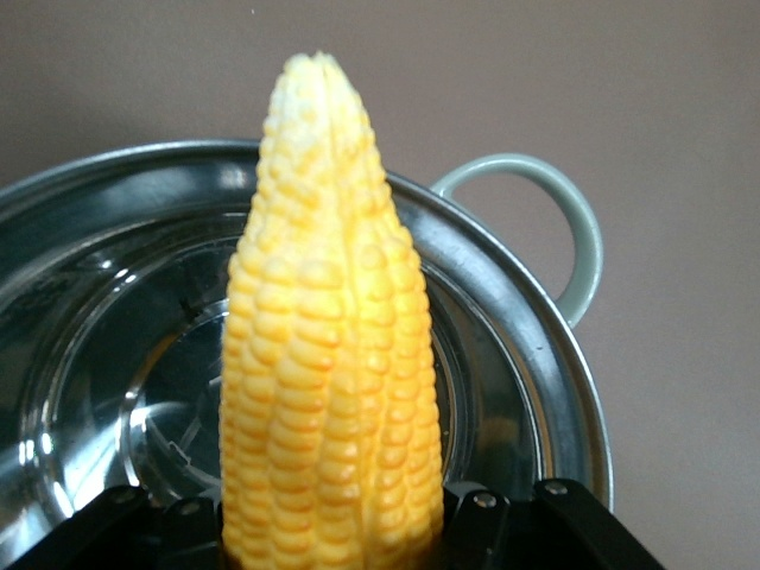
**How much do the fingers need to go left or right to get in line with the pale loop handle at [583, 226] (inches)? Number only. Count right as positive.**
3.1

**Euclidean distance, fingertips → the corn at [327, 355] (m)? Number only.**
0.090

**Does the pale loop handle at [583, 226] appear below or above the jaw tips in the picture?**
above

